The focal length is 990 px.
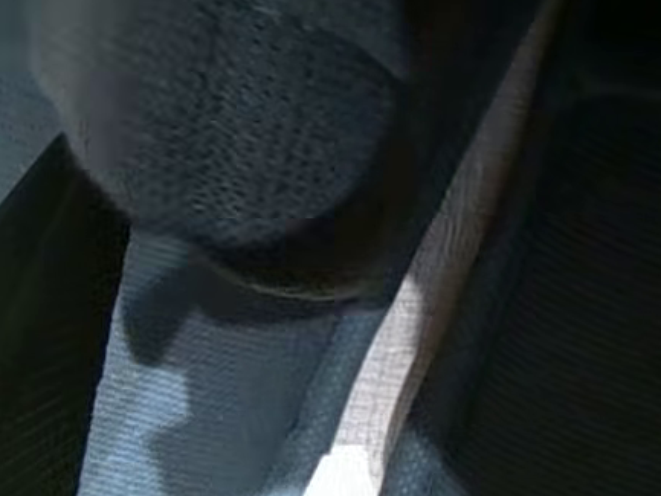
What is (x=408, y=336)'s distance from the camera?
173 mm

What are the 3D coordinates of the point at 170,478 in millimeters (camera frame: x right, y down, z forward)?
(-27, 39, 176)

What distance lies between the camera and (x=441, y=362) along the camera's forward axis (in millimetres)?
167

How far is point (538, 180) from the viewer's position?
0.473ft

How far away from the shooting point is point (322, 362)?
168 millimetres

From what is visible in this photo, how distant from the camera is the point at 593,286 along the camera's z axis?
5.93 inches

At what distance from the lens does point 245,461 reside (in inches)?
6.95

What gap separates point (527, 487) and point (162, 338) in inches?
2.64

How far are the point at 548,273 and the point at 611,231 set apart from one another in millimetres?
12

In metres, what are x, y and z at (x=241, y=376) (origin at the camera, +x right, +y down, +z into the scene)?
(-0.014, 0.021, 0.164)

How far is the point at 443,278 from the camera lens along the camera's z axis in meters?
0.164

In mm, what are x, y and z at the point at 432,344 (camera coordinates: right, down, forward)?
(18, 16, 172)

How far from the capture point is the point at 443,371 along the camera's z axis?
6.58 inches

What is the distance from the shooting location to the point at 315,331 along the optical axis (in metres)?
0.161
